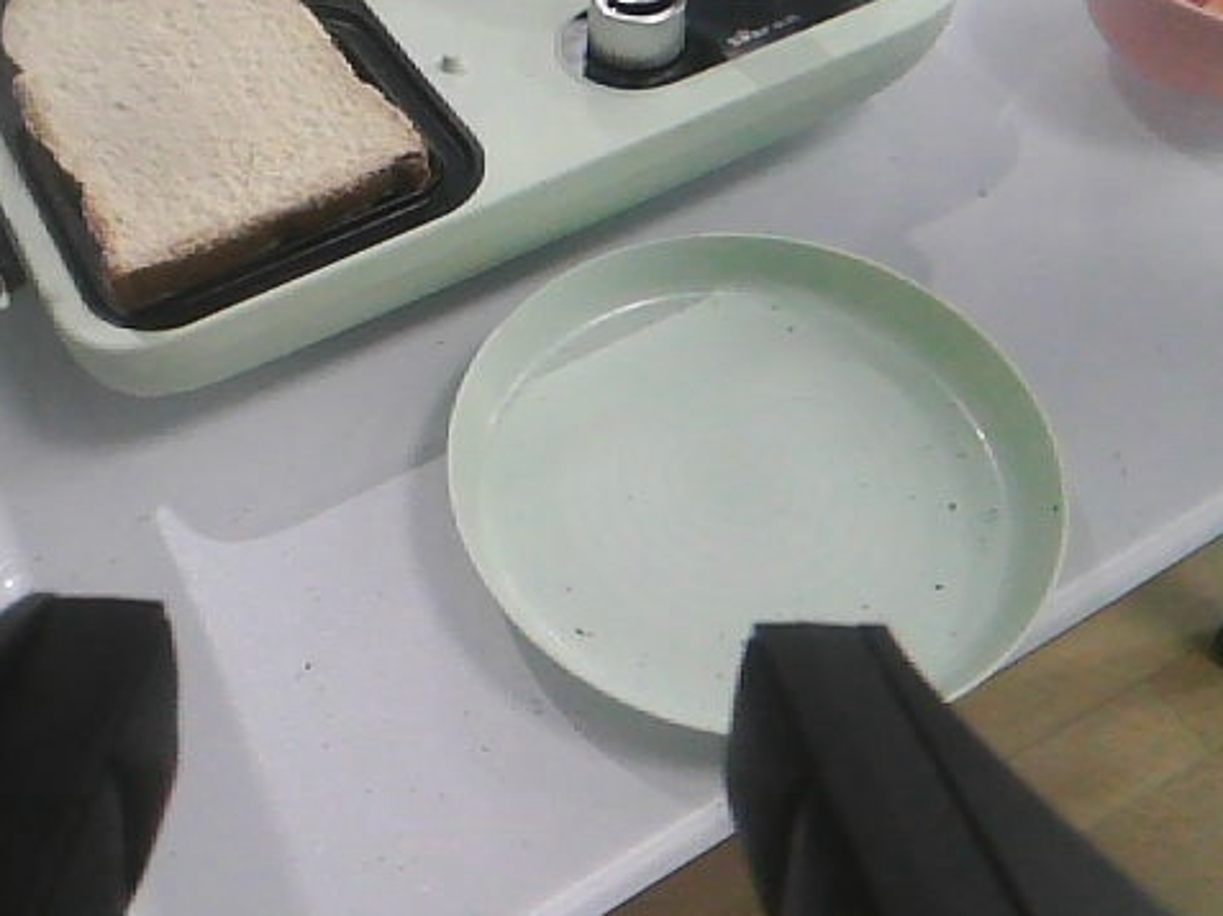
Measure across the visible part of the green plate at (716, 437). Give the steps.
Physical span: about 18.4 cm
Edge pixels: (457, 520), (1051, 433)
Apparent span = sqrt((1051 - 457)^2 + (520 - 433)^2) = 600 px
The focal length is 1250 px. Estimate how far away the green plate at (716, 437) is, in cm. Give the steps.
Distance = focal length * physical span / apparent span = 1250 * 18.4 / 600 = 38.3 cm
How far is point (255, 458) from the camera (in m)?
0.421
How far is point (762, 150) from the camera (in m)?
0.496
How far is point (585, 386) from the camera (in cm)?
42.6
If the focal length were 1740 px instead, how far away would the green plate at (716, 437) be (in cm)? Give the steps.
Distance = focal length * physical span / apparent span = 1740 * 18.4 / 600 = 53.4 cm
